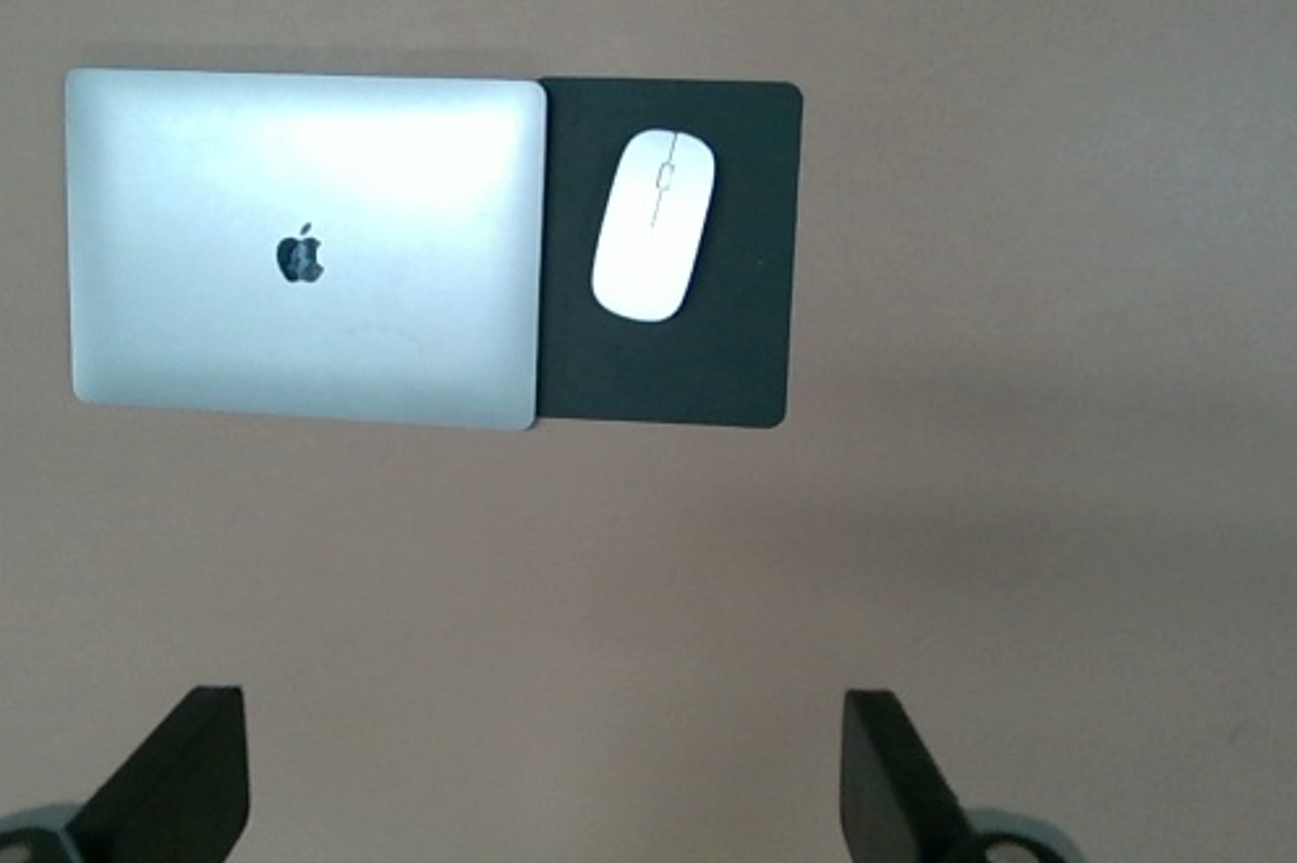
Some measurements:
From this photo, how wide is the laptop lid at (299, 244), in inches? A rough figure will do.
Side to side, the width of the laptop lid at (299, 244) is about 8 inches.

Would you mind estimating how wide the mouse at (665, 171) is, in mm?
For the mouse at (665, 171), the width is 59 millimeters.

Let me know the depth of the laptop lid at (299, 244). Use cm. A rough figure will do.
In camera coordinates, the laptop lid at (299, 244) has a depth of 63 centimeters.

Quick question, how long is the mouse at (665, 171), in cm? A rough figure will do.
Based on the photo, the length of the mouse at (665, 171) is estimated at 11 centimeters.

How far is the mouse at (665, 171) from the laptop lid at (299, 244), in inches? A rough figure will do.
Measured point to point, the mouse at (665, 171) and the laptop lid at (299, 244) are 9 inches apart.

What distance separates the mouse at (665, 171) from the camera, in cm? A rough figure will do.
In this image, the depth of the mouse at (665, 171) is roughly 60 centimeters.

